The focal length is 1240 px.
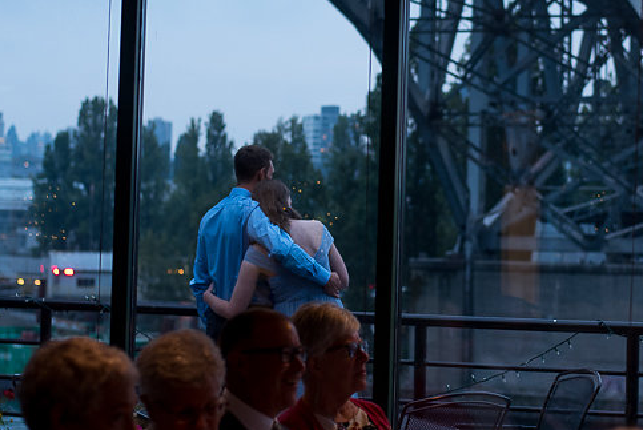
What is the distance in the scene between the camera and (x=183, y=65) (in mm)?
6106

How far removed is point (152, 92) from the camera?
613 cm

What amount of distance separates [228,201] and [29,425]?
3685 millimetres

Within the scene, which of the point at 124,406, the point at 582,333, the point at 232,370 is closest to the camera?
the point at 124,406

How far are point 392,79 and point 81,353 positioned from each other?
3.60 metres

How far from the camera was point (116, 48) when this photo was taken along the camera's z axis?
6.12 m

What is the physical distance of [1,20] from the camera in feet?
20.6

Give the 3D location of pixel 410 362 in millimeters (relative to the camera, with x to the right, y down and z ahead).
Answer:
(424, 703, 5913)

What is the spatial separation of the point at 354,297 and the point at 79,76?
68.8 inches

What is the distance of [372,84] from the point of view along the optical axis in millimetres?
5862

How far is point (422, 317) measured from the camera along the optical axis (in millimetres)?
5880

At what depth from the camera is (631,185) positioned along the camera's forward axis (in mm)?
5642

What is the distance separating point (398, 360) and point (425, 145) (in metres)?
1.02

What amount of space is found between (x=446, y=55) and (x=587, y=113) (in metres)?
0.71

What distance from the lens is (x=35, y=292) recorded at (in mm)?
6299

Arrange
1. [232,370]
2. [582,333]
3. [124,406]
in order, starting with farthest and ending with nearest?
[582,333] > [232,370] > [124,406]

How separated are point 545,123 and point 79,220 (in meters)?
2.34

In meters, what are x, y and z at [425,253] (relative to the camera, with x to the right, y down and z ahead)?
(0.49, 0.18, 5.88)

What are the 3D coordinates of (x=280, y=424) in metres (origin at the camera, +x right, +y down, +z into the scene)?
(-0.12, 0.59, 3.52)

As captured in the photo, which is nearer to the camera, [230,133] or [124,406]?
[124,406]

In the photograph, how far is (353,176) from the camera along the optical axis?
19.5ft

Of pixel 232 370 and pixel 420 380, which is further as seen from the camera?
pixel 420 380
